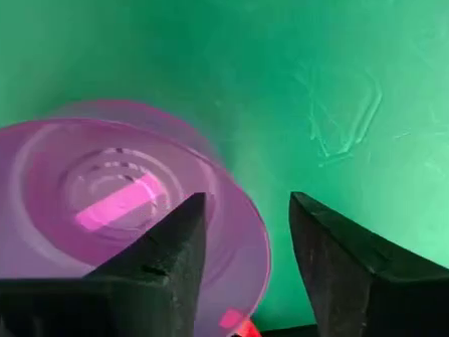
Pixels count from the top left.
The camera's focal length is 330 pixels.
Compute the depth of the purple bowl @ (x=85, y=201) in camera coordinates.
0.134 m
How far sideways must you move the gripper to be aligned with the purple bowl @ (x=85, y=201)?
0.068 m to the left
